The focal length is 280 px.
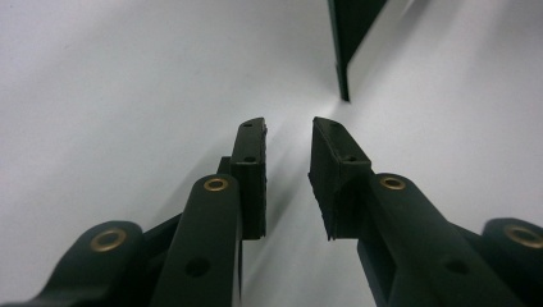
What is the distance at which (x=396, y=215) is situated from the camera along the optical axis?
0.205 ft

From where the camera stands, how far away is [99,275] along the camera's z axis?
0.159 feet

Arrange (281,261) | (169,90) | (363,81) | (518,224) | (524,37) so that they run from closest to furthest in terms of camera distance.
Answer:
(518,224)
(281,261)
(169,90)
(363,81)
(524,37)

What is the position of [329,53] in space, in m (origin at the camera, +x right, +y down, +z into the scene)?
(0.034, -0.057, 0.158)

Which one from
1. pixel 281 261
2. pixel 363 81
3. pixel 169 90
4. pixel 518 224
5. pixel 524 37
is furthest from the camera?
pixel 524 37

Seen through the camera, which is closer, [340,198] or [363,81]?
[340,198]

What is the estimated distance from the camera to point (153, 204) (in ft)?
0.367

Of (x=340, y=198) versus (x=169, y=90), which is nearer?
(x=340, y=198)

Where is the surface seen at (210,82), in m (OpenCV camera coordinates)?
(-0.030, -0.035, 0.138)

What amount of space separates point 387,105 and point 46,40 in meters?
0.175

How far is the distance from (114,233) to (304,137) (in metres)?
0.094

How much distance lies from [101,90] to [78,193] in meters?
0.049

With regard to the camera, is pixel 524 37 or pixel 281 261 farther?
pixel 524 37

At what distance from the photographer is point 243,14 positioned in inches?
6.23

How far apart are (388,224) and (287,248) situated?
0.197 feet

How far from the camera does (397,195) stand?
6.9cm

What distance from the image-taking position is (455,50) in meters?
0.175

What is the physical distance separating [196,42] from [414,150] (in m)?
0.126

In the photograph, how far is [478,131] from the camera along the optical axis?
0.153 meters

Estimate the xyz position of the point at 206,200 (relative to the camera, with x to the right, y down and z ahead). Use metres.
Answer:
(-0.015, 0.012, 0.068)

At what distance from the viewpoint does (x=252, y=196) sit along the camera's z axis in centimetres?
7.9

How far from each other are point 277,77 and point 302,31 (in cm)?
3.8

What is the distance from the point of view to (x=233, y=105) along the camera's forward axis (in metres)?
0.135
